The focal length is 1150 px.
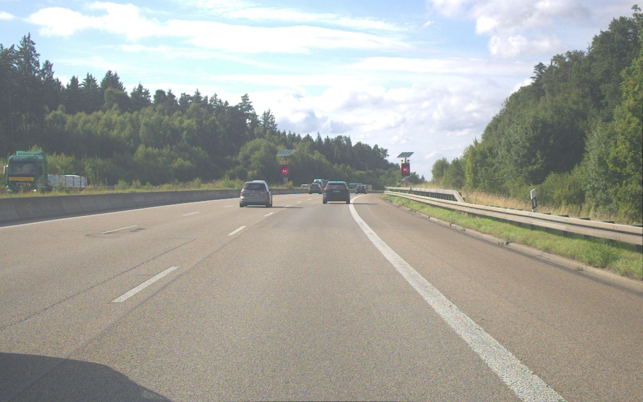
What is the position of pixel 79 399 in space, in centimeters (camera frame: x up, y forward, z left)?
(-138, 789, 165)

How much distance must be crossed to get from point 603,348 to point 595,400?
2524mm

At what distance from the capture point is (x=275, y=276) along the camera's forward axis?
1772 cm

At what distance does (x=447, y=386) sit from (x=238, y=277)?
9423 millimetres

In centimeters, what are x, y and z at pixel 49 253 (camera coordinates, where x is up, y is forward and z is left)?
(-110, 2251, 529)

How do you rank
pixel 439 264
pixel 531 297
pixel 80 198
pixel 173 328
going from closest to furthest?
pixel 173 328 < pixel 531 297 < pixel 439 264 < pixel 80 198

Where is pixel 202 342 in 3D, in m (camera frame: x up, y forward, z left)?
(-1.34, 10.63, 1.09)

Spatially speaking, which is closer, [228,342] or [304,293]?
[228,342]

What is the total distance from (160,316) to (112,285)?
373 centimetres

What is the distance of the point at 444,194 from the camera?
59980mm

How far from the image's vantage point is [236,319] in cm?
1230

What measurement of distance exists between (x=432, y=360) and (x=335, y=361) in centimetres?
82

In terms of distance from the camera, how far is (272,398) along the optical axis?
8031mm

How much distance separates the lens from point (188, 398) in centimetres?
785

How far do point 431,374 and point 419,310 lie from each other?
4.40 metres

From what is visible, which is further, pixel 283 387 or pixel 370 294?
pixel 370 294

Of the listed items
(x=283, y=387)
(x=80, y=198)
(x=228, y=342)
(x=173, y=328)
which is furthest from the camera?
(x=80, y=198)

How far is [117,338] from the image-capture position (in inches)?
423

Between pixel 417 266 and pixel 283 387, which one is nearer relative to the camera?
pixel 283 387

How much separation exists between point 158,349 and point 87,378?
4.83 ft

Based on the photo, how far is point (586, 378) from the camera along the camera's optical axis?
885 cm

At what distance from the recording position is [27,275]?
17448 mm

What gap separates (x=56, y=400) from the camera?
7.77m
